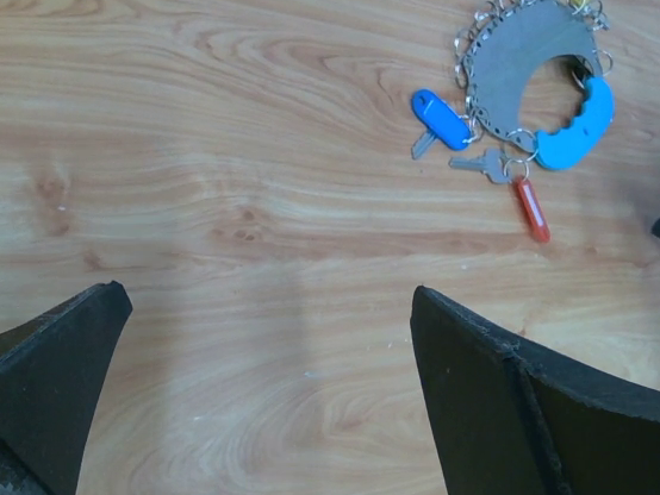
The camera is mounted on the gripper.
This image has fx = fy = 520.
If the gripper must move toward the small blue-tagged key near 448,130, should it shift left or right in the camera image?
right

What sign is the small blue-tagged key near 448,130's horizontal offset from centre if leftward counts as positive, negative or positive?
negative

